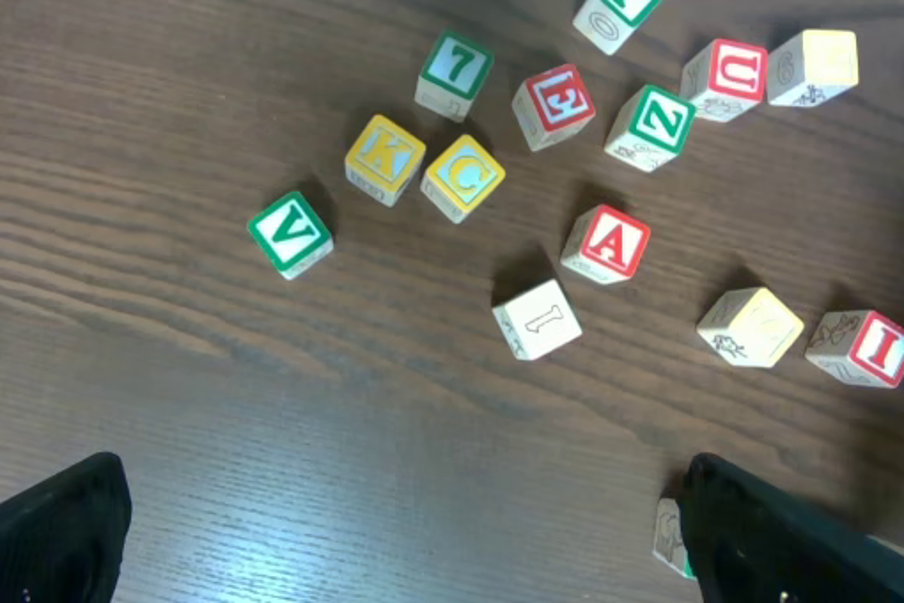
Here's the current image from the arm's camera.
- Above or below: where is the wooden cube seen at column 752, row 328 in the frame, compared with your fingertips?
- Above.
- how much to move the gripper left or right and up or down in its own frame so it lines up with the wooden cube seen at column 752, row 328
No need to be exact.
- Right 18 centimetres, then down 7 centimetres.
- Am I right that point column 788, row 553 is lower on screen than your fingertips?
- Yes.
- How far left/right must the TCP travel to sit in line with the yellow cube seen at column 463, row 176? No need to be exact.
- Right 3 centimetres.
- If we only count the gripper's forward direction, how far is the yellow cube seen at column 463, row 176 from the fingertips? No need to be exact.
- 21 centimetres.
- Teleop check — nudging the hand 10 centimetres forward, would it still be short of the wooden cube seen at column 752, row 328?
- Yes.
